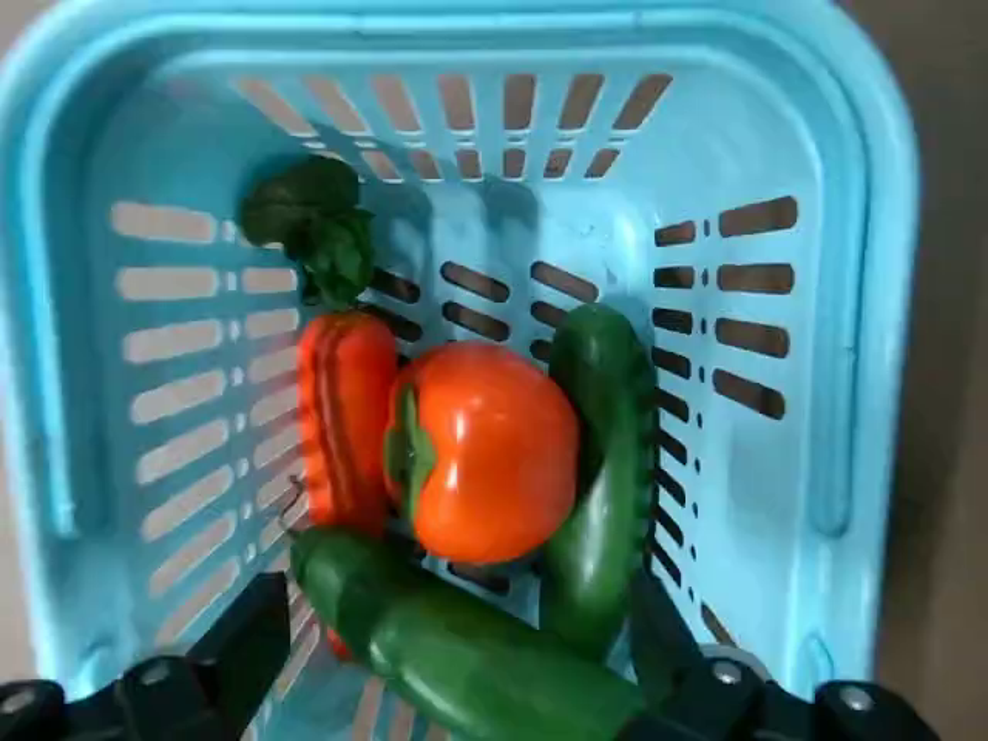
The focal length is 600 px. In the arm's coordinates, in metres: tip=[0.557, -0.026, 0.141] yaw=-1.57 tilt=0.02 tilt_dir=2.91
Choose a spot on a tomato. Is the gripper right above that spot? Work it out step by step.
Tomato: at (482, 428)
Where the gripper would land: (473, 506)
Gap right in the picture ≈ 0.004 m
Gap up in the picture ≈ 0.028 m
Picture right, in the arm's axes = (cos(yaw), sin(yaw)) = (cos(-1.57), sin(-1.57)) = (0.001, -1.000)
Picture up, in the arm's axes = (-sin(yaw), cos(yaw)) = (1.000, 0.001)
Move = gap right × picture right + gap up × picture up = 0.004 × (0.001, -1.000) + 0.028 × (1.000, 0.001) = (0.028, -0.004) m
Target = tip + move = (0.557, -0.026) + (0.028, -0.004) = (0.585, -0.030) m
Distance to move = √(0.028² + (-0.004)²) = 0.028 m
Lined up (within 0.02 m)? 0.028 ≥ 0.02, so no
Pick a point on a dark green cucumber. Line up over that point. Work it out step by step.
Dark green cucumber: at (499, 680)
Where the gripper would land: (473, 506)
Gap right in the picture ≈ 0.009 m
Gap up in the picture ≈ -0.066 m
Picture right, in the arm's axes = (cos(yaw), sin(yaw)) = (cos(-1.57), sin(-1.57)) = (0.001, -1.000)
Picture up, in the arm's axes = (-sin(yaw), cos(yaw)) = (1.000, 0.001)
Move = gap right × picture right + gap up × picture up = 0.009 × (0.001, -1.000) + (-0.066) × (1.000, 0.001) = (-0.066, -0.009) m
Target = tip + move = (0.557, -0.026) + (-0.066, -0.009) = (0.491, -0.035) m
Distance to move = √((-0.066)² + (-0.009)²) = 0.067 m
Already lined up (within 0.02 m)? 0.067 ≥ 0.02, so no
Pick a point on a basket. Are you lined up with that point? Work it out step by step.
Basket: at (690, 165)
Where the gripper would land: (473, 506)
Gap right in the picture ≈ 0.076 m
Gap up in the picture ≈ 0.116 m
Picture right, in the arm's axes = (cos(yaw), sin(yaw)) = (cos(-1.57), sin(-1.57)) = (0.001, -1.000)
Picture up, in the arm's axes = (-sin(yaw), cos(yaw)) = (1.000, 0.001)
Move = gap right × picture right + gap up × picture up = 0.076 × (0.001, -1.000) + 0.116 × (1.000, 0.001) = (0.116, -0.076) m
Target = tip + move = (0.557, -0.026) + (0.116, -0.076) = (0.673, -0.102) m
Distance to move = √(0.116² + (-0.076)²) = 0.139 m
Lined up (within 0.02 m)? 0.139 ≥ 0.02, so no
